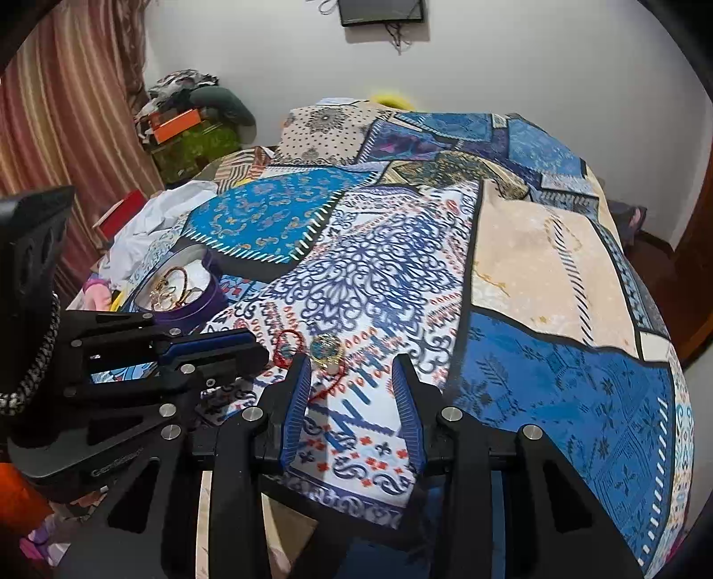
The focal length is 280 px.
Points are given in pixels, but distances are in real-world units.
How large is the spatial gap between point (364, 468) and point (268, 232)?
274 millimetres

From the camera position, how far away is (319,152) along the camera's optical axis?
0.551m

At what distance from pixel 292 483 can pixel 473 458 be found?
7.3 cm

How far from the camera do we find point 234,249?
305 mm

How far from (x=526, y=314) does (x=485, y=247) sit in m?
0.072

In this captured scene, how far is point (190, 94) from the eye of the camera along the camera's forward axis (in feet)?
3.520

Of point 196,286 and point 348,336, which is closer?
point 348,336

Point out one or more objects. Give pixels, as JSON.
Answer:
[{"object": "red cord", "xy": [290, 343]}, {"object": "blue-stone ring", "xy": [326, 346]}]

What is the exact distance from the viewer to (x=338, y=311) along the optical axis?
0.546 ft

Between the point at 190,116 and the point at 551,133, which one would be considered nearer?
the point at 551,133

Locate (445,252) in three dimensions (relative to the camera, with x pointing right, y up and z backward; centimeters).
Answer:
(7.4, 3.2, -19.8)

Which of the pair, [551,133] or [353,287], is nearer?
[353,287]

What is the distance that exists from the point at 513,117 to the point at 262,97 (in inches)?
56.74

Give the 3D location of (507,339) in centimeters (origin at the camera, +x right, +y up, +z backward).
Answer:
(9.3, -2.6, -14.0)

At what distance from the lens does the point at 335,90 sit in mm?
1192

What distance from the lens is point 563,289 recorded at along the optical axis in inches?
6.70

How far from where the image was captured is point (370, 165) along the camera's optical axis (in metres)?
0.444

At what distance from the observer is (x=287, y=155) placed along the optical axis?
0.585 meters
